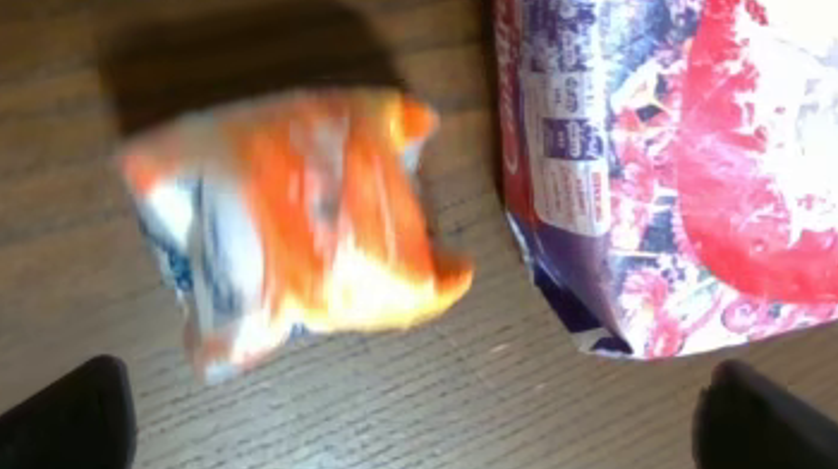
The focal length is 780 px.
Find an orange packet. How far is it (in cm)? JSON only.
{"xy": [269, 178], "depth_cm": 15.8}
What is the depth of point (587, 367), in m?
0.22
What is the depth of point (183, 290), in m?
0.16
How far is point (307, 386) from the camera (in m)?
0.20
